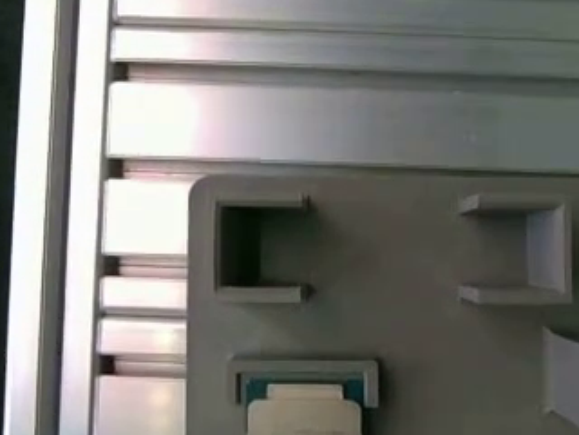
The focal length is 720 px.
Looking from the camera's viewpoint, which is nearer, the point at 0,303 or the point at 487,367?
the point at 487,367

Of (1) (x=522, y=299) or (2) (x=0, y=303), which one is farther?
(2) (x=0, y=303)

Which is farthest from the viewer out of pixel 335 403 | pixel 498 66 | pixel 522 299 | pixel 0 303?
pixel 0 303

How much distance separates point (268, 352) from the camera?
0.28m

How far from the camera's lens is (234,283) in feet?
0.87

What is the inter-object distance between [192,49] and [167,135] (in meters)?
0.04

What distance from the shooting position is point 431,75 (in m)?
0.29

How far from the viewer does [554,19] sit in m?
0.29

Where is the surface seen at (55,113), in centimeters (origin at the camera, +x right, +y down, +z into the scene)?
(-9.5, -4.2, 30.0)

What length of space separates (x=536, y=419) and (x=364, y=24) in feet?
0.57

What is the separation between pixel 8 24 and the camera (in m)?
1.17

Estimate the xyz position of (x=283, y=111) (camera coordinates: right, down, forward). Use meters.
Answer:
(-0.002, -0.043, 0.293)

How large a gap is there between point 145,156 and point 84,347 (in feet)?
0.27

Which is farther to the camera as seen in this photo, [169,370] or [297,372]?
[169,370]

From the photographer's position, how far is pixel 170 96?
11.69 inches

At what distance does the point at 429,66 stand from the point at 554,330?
118 mm

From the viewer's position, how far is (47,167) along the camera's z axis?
298mm

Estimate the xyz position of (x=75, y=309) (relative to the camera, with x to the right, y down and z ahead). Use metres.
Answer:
(-0.086, 0.037, 0.296)

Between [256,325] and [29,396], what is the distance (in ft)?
0.32

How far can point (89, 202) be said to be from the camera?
0.977ft

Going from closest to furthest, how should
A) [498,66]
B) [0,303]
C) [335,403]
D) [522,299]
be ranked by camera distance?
1. [522,299]
2. [335,403]
3. [498,66]
4. [0,303]

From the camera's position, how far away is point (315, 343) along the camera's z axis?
0.28m

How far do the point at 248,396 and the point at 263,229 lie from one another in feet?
0.21
